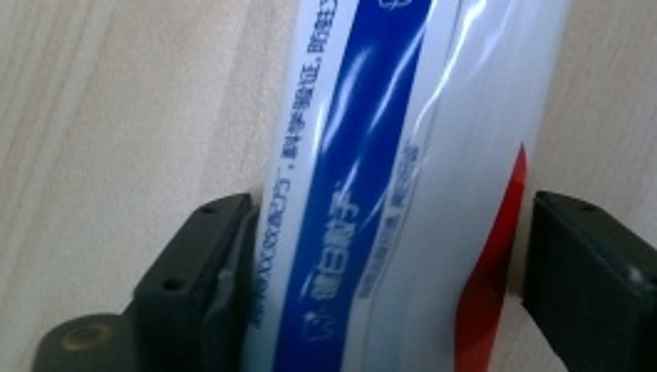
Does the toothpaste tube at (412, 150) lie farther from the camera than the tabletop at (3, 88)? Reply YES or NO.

NO

